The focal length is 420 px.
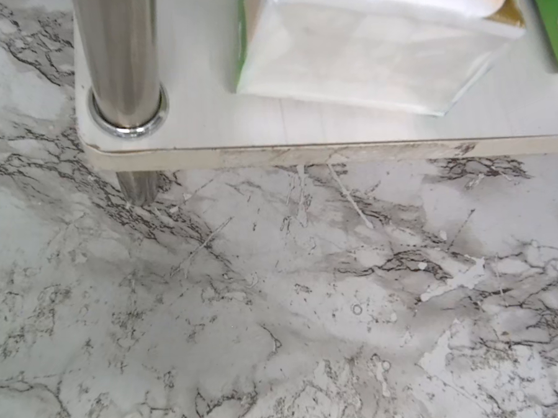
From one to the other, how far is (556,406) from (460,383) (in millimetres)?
55

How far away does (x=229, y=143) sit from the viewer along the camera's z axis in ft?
0.549

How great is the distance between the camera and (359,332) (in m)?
0.220

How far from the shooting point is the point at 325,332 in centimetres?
21.6

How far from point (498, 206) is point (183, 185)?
0.186m

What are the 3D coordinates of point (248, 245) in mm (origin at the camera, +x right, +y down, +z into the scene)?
(-17, 19, 220)

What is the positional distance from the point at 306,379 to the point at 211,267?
0.233 ft

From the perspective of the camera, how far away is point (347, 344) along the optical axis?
8.52 inches

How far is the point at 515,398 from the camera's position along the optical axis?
23.1 cm

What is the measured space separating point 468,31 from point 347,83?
0.040m

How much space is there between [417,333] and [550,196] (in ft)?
0.413

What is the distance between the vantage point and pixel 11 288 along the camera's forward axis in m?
0.181

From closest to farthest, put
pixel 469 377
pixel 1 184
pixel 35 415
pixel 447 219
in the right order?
pixel 35 415
pixel 1 184
pixel 469 377
pixel 447 219

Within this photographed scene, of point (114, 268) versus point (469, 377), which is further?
point (469, 377)

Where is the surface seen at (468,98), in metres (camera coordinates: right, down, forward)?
(0.082, -0.044, 0.206)

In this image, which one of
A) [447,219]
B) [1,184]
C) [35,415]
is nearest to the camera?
[35,415]

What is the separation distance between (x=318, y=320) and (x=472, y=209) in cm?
11.6

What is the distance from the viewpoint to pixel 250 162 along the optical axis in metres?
0.177

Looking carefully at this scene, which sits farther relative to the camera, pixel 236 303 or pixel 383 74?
pixel 236 303

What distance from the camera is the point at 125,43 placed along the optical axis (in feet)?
0.403

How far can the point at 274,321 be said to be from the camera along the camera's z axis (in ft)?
0.689

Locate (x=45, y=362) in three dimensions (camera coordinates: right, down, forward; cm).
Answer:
(-10.8, 6.7, 17.4)
